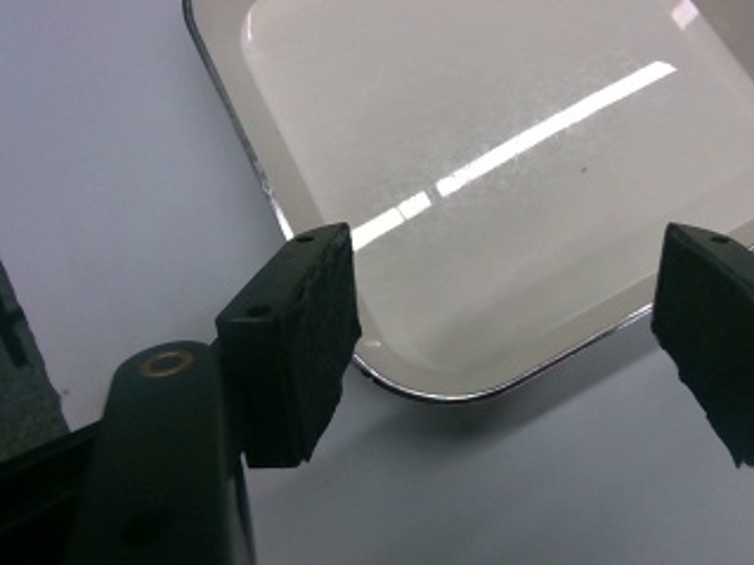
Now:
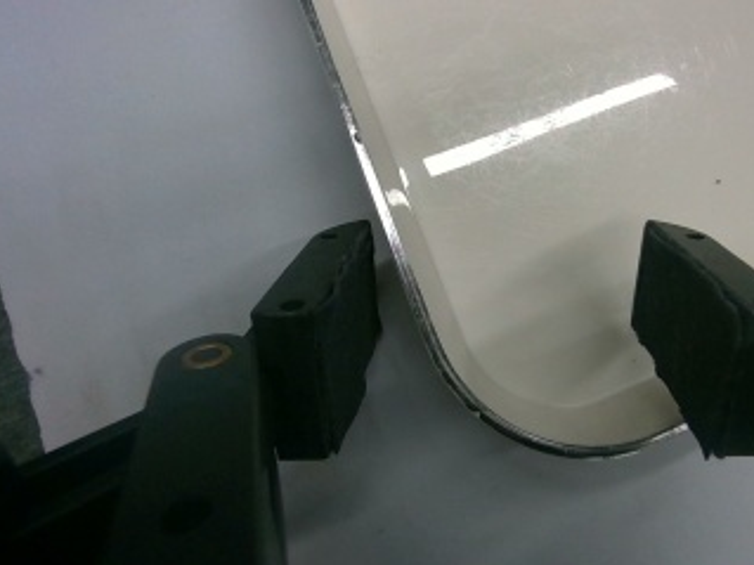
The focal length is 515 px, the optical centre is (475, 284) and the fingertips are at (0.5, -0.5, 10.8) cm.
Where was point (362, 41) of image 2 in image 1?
[279, 107]
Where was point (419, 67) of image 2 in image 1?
[325, 123]
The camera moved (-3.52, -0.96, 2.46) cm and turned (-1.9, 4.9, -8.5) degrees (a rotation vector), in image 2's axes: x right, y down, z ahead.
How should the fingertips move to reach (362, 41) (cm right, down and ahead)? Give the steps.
In image 1: (279, 107)
Lens distortion: small
With the camera's turn undone = (279, 107) rotated by (1.9, -4.9, 8.5) degrees = (255, 49)
Parallax in x = 255 − 362 = -107 px
Pixels from centre = 255 − 475 = -220 px
Depth = (focal length × move right − pixels from centre × move ahead) / parallax = (515 × (-3.52) − (-220) × 2.46) / (-107) = (-1812.8 − (-541.2)) / (-107) = -1271.6 / (-107) = 11.9 cm
Right of the camera = (x − centre x) × depth / focal length = (362 − 475) × 11.9 / 515 = -2.6 cm
Down from the camera = (y − centre y) × depth / focal length = (41 − 284) × 11.9 / 515 = -5.6 cm
Offset = (right, down, depth) − fingertips = (-2.6, -5.6, 11.9) − (0.5, -0.5, 10.8) = (-3.1, -5.1, 1.1) cm
Between the fingers? no
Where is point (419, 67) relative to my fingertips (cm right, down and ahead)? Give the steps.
In image 1: (325, 123)
Lens distortion: small
With the camera's turn undone = (325, 123) rotated by (1.9, -4.9, 8.5) degrees = (302, 75)
Parallax in x = 302 − 419 = -117 px
Pixels from centre = 302 − 475 = -173 px
Depth = (focal length × move right − pixels from centre × move ahead) / parallax = (515 × (-3.52) − (-173) × 2.46) / (-117) = (-1812.8 − (-425.58)) / (-117) = -1387.22 / (-117) = 11.9 cm
Right of the camera = (x − centre x) × depth / focal length = (419 − 475) × 11.9 / 515 = -1.3 cm
Down from the camera = (y − centre y) × depth / focal length = (67 − 284) × 11.9 / 515 = -5.0 cm
Offset = (right, down, depth) − fingertips = (-1.3, -5.0, 11.9) − (0.5, -0.5, 10.8) = (-1.8, -4.5, 1.1) cm
Between the fingers? no
